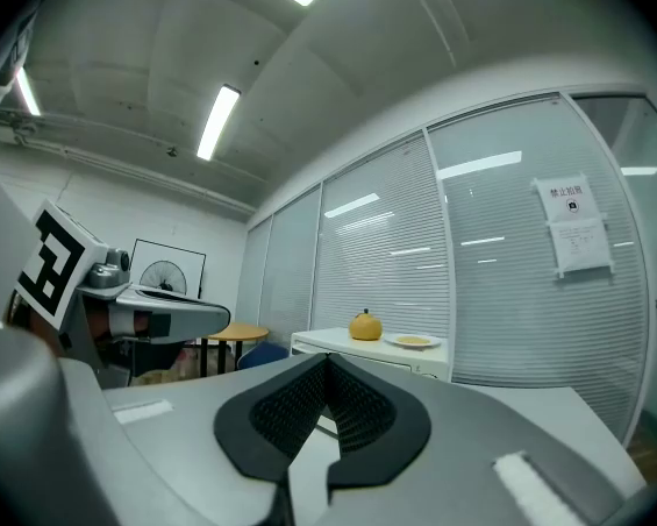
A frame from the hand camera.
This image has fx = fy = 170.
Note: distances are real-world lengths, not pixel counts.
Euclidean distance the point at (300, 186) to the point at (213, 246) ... 7 feet.
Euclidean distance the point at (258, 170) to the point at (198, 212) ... 5 feet.
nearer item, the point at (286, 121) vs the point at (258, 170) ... The point at (286, 121).
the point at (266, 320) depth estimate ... 7 feet.
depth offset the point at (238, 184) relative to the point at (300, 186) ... 4 feet.
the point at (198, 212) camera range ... 9 feet.
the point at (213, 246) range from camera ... 9 feet.
